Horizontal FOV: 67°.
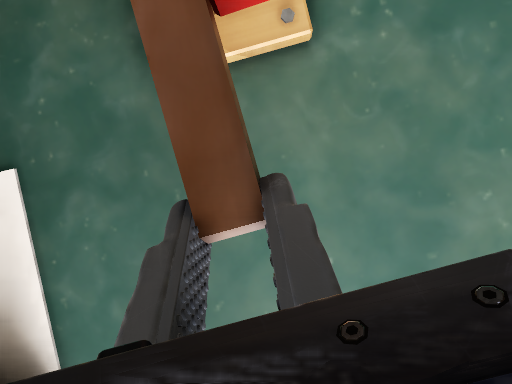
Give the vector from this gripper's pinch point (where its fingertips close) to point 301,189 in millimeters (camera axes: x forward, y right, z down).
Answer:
(140, 43, -8)

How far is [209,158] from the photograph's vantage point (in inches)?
5.43

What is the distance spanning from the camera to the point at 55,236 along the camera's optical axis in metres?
0.312

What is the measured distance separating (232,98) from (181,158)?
2.8 centimetres

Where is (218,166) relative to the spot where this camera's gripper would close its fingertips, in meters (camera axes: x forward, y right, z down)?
(-0.018, -0.005, -0.015)

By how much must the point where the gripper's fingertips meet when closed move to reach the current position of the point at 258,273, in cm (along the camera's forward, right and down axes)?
(14.5, 1.0, 5.6)

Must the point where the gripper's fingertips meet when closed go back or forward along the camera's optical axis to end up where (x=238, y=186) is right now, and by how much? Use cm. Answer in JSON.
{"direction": "back", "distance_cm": 1.8}

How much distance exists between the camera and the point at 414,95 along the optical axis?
287 mm

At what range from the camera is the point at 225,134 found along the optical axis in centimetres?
13.7

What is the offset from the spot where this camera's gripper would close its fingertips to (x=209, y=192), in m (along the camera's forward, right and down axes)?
(-0.017, -0.008, -0.006)

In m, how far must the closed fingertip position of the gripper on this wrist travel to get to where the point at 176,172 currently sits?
0.158

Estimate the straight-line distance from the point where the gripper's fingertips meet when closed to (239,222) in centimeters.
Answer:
1.8

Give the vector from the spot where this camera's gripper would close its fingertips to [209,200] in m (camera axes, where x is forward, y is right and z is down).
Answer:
(-0.017, -0.008, -0.003)

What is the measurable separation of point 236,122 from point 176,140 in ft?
0.073

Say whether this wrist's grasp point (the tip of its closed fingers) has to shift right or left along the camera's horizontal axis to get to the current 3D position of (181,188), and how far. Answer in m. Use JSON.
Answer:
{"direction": "left", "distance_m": 0.049}

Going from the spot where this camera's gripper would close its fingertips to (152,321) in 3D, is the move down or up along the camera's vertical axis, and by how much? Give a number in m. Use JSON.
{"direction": "down", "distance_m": 0.025}

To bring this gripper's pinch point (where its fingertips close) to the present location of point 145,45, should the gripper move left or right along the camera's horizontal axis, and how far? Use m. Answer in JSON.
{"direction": "left", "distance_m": 0.031}

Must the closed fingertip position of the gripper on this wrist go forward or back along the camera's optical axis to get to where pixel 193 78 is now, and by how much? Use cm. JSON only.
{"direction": "back", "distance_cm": 1.8}

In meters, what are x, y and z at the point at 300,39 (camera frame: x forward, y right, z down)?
(0.283, 0.032, -0.111)

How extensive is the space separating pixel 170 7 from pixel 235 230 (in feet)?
0.268
